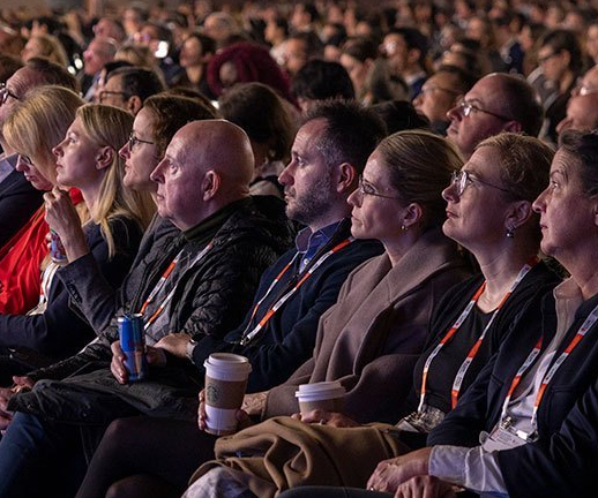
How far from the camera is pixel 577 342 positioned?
11.1ft

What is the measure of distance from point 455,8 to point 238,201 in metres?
29.1

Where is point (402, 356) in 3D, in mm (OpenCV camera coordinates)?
(223, 233, 4122)

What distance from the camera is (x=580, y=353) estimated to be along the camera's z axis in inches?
132

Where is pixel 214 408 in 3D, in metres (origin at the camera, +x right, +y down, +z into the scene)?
(-0.18, 0.33, 3.95)

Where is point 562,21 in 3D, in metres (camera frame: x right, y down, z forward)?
(3.17, -2.74, 22.98)

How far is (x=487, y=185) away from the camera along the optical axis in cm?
398

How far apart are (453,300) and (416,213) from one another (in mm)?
309

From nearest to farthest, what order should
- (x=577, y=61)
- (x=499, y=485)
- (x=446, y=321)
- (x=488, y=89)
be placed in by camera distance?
(x=499, y=485) → (x=446, y=321) → (x=488, y=89) → (x=577, y=61)

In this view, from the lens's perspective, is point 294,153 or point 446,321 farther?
point 294,153

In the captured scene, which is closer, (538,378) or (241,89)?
(538,378)

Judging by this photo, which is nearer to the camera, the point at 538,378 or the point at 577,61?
the point at 538,378

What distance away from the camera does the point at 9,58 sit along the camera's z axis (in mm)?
8814

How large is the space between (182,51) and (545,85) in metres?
2.59

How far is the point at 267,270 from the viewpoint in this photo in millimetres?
4838

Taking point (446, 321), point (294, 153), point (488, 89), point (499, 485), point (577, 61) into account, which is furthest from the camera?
point (577, 61)

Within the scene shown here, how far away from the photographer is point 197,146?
4939 millimetres

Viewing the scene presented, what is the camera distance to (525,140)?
406 centimetres

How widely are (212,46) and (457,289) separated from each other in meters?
8.93

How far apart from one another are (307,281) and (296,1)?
34.8 m

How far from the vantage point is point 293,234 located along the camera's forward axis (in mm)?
5147

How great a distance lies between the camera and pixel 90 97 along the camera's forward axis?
10.6 meters

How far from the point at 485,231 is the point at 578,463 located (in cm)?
84
